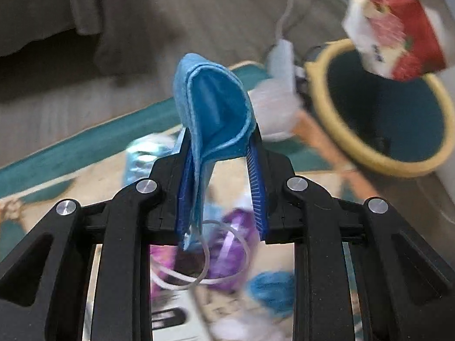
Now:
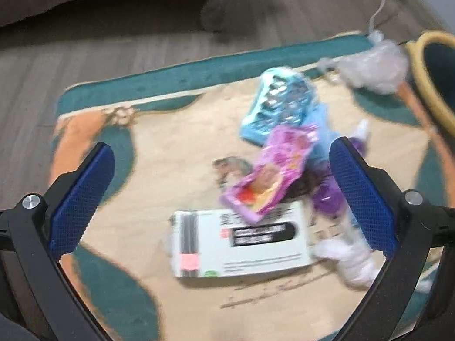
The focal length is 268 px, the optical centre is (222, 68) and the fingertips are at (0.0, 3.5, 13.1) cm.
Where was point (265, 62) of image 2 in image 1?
[135, 129]
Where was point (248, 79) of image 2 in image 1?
[118, 154]
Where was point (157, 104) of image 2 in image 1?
[38, 194]
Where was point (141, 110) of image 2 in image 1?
[26, 202]
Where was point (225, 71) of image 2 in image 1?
[96, 148]
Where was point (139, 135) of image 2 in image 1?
[30, 227]
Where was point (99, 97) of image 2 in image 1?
out of view
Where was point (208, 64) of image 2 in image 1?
[76, 141]
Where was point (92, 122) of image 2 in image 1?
out of view
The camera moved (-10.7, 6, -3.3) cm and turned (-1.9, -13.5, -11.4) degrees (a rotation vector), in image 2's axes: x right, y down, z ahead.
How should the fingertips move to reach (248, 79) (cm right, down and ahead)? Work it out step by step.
In image 1: (118, 154)
Lens distortion: too large to triangulate
Depth by eye ≈ 36.1 cm
Right of the camera = (x - centre x) × depth / focal length = (248 - 222) × 36.1 / 268 = 3.5 cm
Down from the camera = (y - centre y) × depth / focal length = (79 - 68) × 36.1 / 268 = 1.5 cm
From the fingertips = (right, down, depth) - fingertips = (3.5, 1.5, 36.1) - (0.0, 3.5, 13.1) = (3.5, -2.0, 23.0) cm
If I closed now, would that point be between the fingertips? no
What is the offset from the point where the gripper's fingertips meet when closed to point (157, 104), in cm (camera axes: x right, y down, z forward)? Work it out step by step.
In image 1: (38, 194)
Lens distortion: too large to triangulate
Depth by eye ≈ 33.6 cm
Right of the camera ≈ -8.4 cm
Down from the camera ≈ 4.6 cm
From the fingertips = (right, down, depth) - fingertips = (-8.4, 4.6, 33.6) - (0.0, 3.5, 13.1) = (-8.4, 1.1, 20.5) cm
If I closed now, would that point be between the fingertips? no
